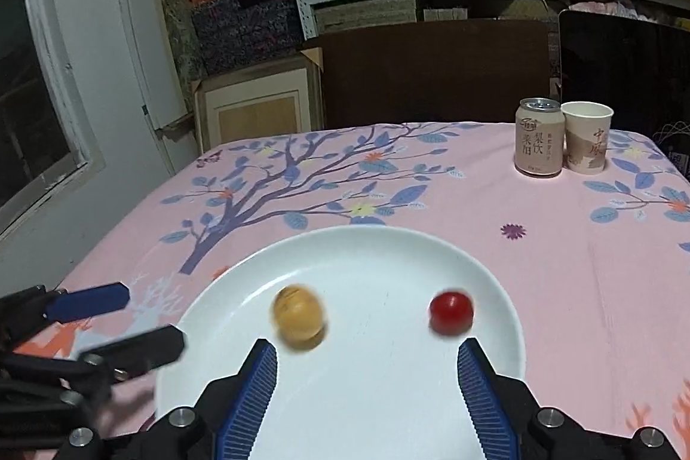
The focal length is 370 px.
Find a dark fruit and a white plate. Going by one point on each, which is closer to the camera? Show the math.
Dark fruit: at (450, 310), depth: about 25.0 cm
White plate: at (367, 439), depth: about 20.7 cm
Comparison: 20.7 < 25.0
Closer: white plate
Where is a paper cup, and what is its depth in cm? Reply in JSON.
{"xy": [586, 119], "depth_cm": 36.9}
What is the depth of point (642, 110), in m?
0.905
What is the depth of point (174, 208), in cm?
52.0
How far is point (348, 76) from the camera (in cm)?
127.5
